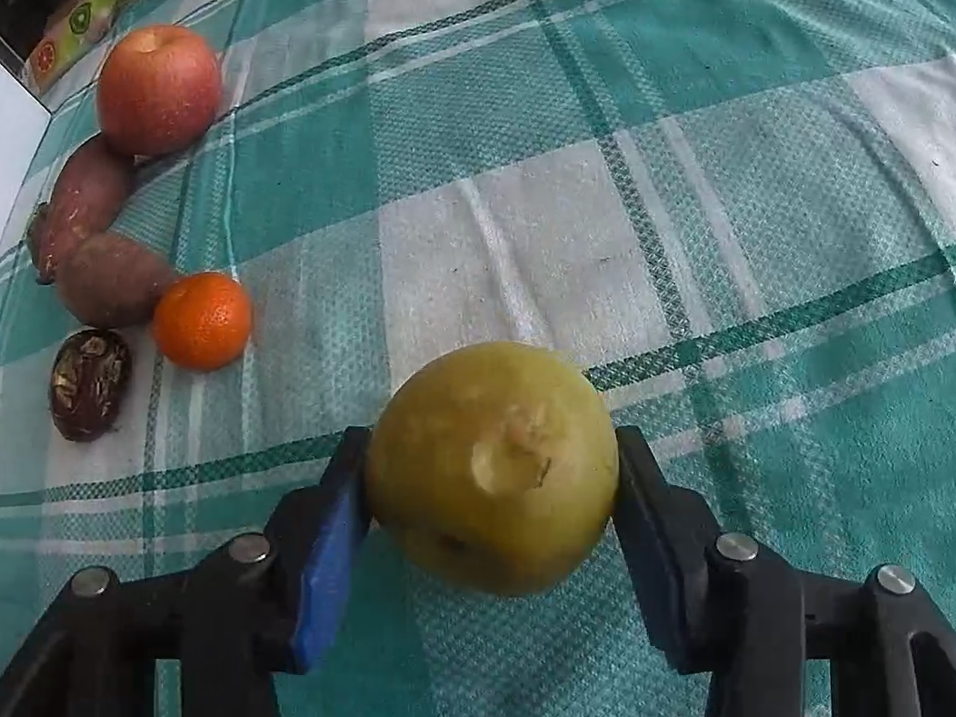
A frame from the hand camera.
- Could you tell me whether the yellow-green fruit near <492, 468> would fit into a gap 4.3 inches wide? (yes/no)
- yes
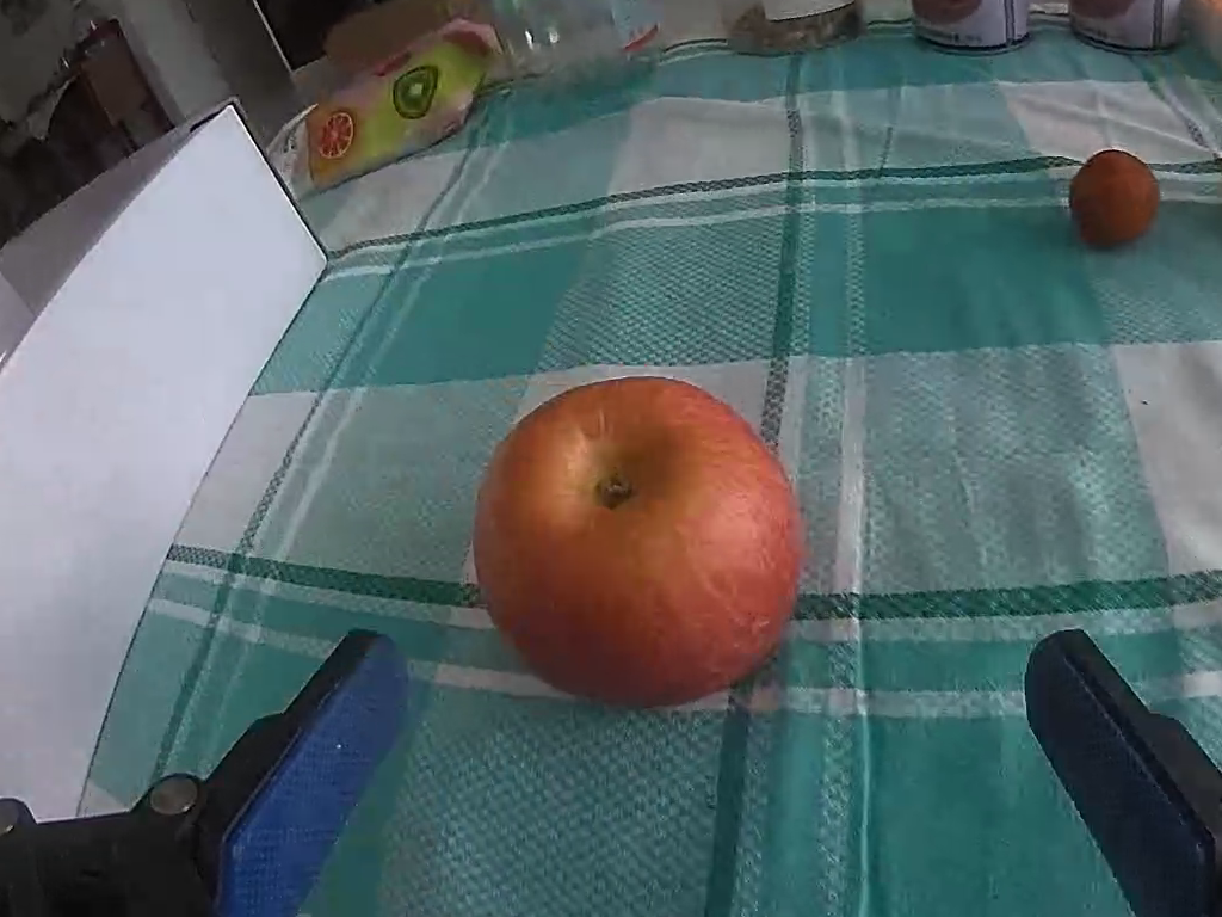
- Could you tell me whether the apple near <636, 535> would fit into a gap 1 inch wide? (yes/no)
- no
